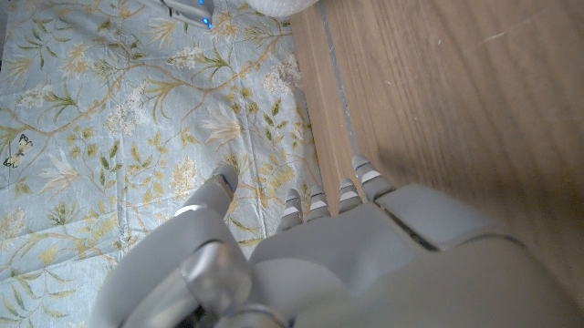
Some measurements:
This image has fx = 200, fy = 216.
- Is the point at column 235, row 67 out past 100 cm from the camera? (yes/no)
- no
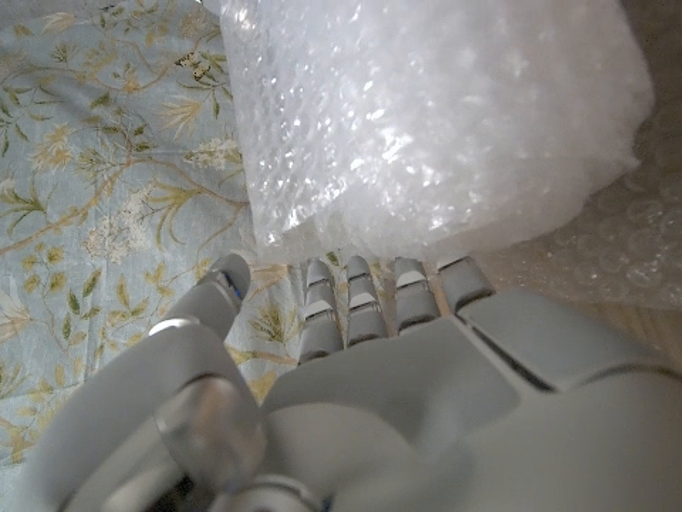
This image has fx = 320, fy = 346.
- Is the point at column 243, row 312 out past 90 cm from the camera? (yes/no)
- no
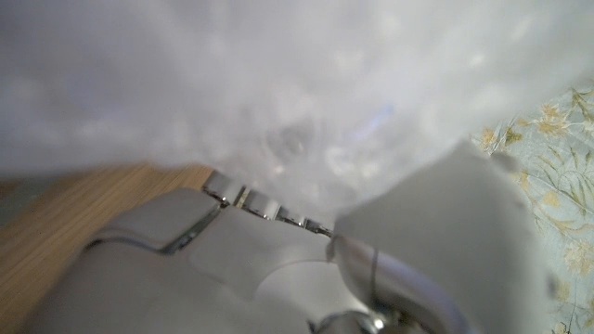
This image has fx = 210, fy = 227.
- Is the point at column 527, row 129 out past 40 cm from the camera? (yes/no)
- yes
